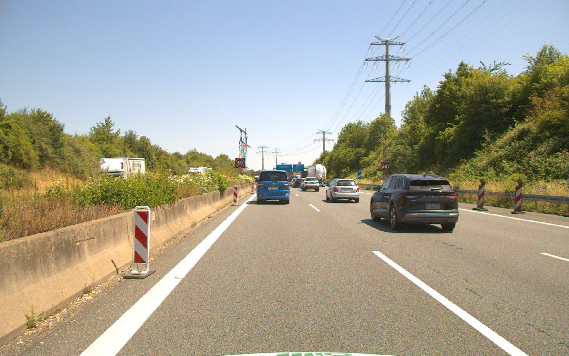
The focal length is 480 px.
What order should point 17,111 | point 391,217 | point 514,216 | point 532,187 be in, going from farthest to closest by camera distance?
point 17,111
point 532,187
point 514,216
point 391,217

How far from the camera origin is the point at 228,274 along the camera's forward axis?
753 centimetres

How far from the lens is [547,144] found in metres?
31.8

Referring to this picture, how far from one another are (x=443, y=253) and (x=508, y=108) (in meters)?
39.2

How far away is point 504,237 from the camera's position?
40.6 ft

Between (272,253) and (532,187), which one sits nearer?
(272,253)

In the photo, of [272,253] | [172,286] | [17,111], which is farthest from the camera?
[17,111]

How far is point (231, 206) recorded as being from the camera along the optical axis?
23.9 meters

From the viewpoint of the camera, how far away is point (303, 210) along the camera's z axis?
21.8 meters

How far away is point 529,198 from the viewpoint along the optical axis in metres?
21.4

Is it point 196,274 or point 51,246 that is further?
point 196,274

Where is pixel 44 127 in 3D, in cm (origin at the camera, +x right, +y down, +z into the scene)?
(-3002, -556, 5872)

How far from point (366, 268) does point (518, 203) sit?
16.3 metres

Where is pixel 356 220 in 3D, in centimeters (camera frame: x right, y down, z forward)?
(238, 153, 1692)

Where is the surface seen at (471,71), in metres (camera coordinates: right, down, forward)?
(21.44, -11.64, 56.29)

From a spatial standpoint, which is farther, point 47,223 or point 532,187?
point 532,187

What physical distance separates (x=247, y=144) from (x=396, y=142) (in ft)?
80.9

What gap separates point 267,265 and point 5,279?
4.39m

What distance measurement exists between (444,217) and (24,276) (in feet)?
35.4

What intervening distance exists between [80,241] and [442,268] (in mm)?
5687

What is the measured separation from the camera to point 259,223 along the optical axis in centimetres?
1561

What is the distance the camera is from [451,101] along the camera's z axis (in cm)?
5510

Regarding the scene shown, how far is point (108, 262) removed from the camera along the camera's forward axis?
283 inches
